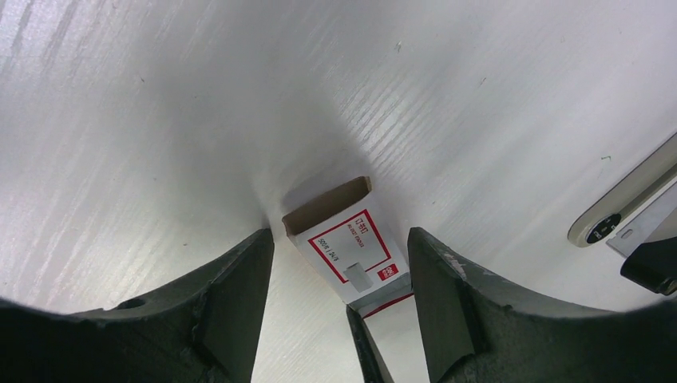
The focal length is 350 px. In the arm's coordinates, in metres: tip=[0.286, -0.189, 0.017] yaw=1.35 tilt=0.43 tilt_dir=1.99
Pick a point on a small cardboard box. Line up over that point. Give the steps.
Small cardboard box: at (339, 234)
Where the gripper would land: (339, 235)
Offset right in the image ~ -0.002 m
Offset up in the image ~ 0.006 m
Image right, in the arm's axes = (cos(yaw), sin(yaw)) = (cos(1.35), sin(1.35)) = (0.219, 0.976)
Image up, in the arm's axes = (-sin(yaw), cos(yaw)) = (-0.976, 0.219)
Move = offset right * image right + offset up * image up = -0.002 * (0.219, 0.976) + 0.006 * (-0.976, 0.219) = (-0.006, -0.001) m
Goal = tip + move = (0.286, -0.189) + (-0.006, -0.001) = (0.280, -0.190) m
Distance to move = sqrt((-0.006)**2 + (-0.001)**2) = 0.006 m
Lined up to begin with (within 0.02 m)? 0.006 < 0.02, so yes
